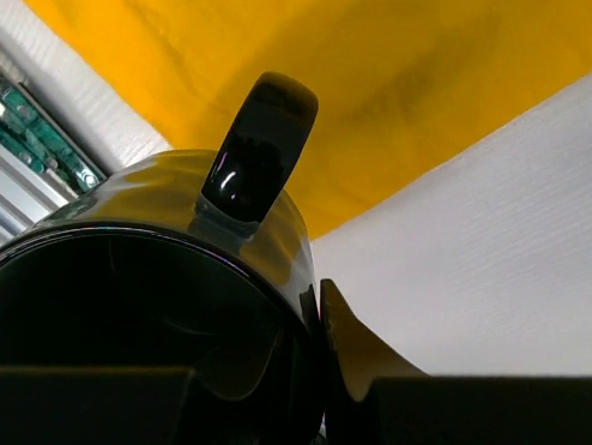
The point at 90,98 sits 23.8 centimeters from the camera.
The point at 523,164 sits 19.1 centimeters from the camera.
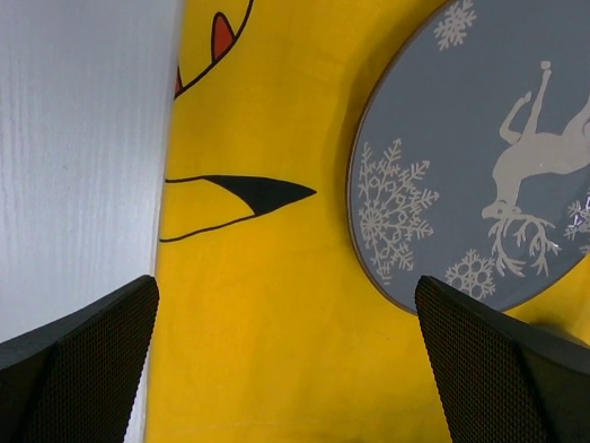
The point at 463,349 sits 11.3 centimeters from the camera.
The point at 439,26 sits 21.7 centimeters from the camera.
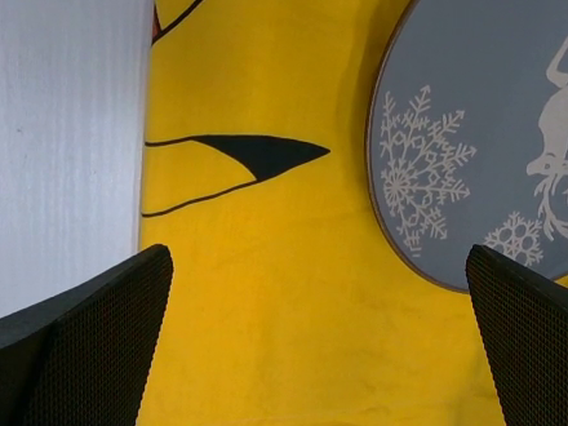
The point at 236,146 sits 22.3 centimeters from the camera.
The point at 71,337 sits 9.8 centimeters from the camera.
